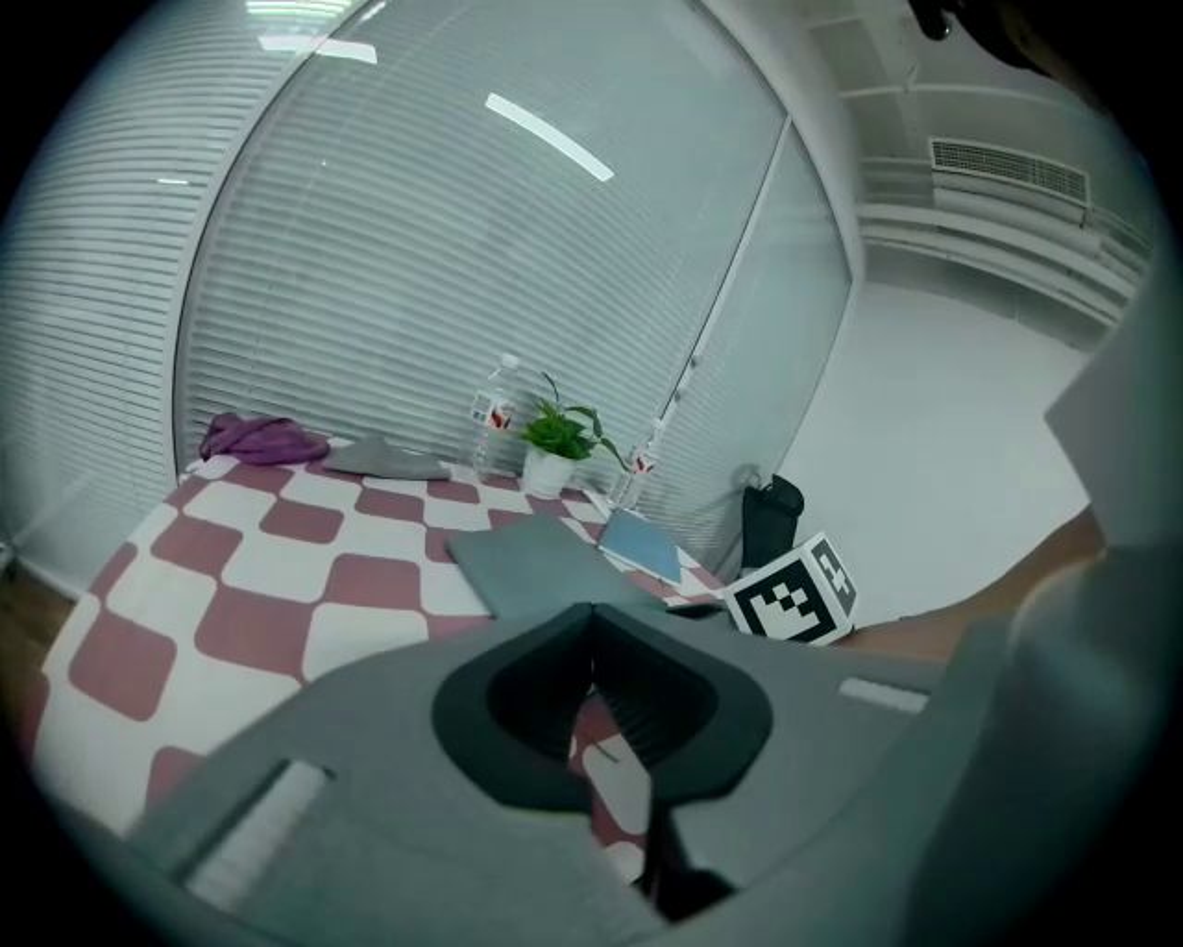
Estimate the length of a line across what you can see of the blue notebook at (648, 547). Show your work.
Actual span ≈ 15.2 cm
Opposite edges: (607, 527), (678, 562)
Span in the image = √((678 − 607)² + (562 − 527)²) = 79 px
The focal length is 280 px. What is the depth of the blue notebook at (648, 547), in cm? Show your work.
Depth = focal length × actual span / span in the image = 280 × 15.2 / 79 = 53.9 cm
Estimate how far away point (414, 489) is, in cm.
37.6
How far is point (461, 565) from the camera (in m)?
0.272
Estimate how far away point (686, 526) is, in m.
1.161
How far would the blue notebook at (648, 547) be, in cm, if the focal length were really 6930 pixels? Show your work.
Depth = focal length × actual span / span in the image = 6930 × 15.2 / 79 = 1333.4 cm
